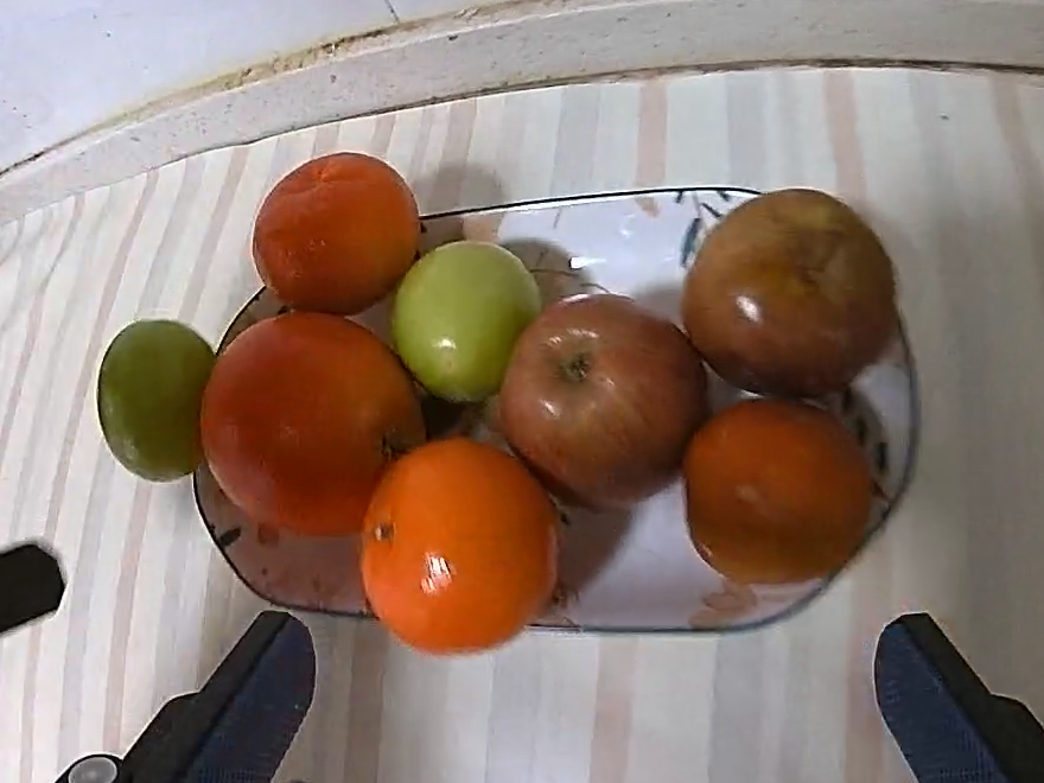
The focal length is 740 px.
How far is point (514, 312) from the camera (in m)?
0.23
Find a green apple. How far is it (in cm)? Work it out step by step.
Location: (468, 299)
Endpoints: (422, 383), (498, 246)
Size in pixels = √((498 - 422)² + (383 - 246)²) = 157 px
Physical size ≈ 5.2 cm
Distance = focal length · physical size / size in pixels = 740 · 5.2 / 157 = 24.5 cm
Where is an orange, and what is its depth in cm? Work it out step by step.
Location: (462, 529)
Endpoints: (459, 439), (459, 651)
Size in pixels = 651 - 439 = 212 px
Physical size ≈ 6.0 cm
Distance = focal length · physical size / size in pixels = 740 · 6.0 / 212 = 20.9 cm
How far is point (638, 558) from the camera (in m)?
0.24
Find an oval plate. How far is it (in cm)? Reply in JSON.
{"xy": [632, 572], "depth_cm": 23.8}
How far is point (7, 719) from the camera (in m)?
0.29
